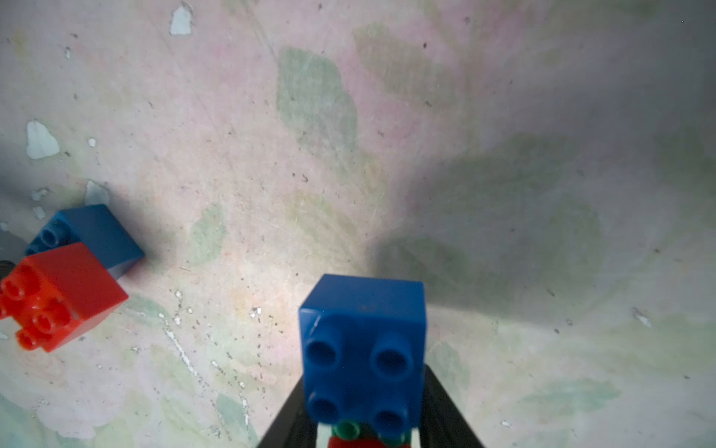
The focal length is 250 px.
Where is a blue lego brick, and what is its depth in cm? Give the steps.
Location: (361, 318)
Edges: (302, 353), (423, 359)
Size in the image = √((423 − 302)² + (359 − 353)²) = 121 px
True size ≈ 3.2 cm
Distance from the camera = focal length × true size ÷ size in the image = 250 × 3.2 ÷ 121 = 6.6 cm
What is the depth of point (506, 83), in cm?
9.6
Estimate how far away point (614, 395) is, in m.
0.121
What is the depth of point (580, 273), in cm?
10.9
